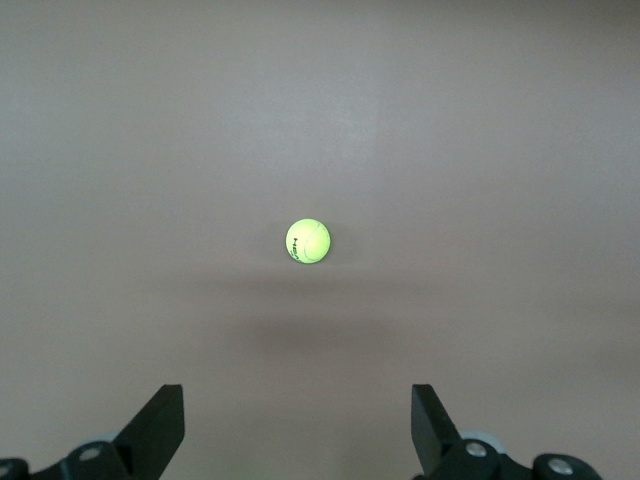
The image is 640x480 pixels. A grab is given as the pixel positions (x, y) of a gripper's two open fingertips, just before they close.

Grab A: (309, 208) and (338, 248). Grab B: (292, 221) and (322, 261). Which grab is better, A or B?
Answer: B

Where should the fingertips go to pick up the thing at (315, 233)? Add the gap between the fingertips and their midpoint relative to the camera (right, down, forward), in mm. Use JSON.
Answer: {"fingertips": [[281, 233], [335, 246]], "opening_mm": 85, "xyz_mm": [-22, -7, 586]}

